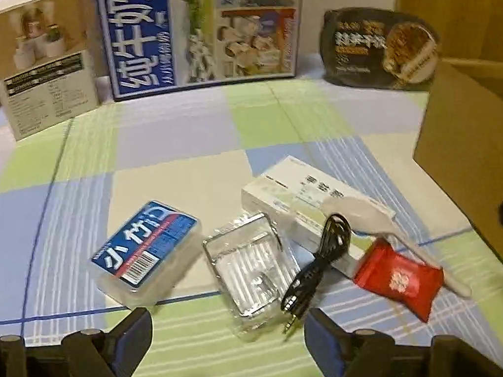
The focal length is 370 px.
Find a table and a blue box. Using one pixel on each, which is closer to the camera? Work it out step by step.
Table: at (188, 149), depth ≈ 40.1 cm
Blue box: at (148, 253), depth ≈ 25.9 cm
Depths: 25.9 < 40.1
Closer: blue box
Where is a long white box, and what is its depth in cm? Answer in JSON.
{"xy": [311, 203], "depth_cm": 30.2}
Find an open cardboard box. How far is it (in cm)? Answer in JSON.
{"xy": [498, 169], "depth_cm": 26.1}
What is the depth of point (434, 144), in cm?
34.4
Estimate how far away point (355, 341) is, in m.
0.098
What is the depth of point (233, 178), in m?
0.365
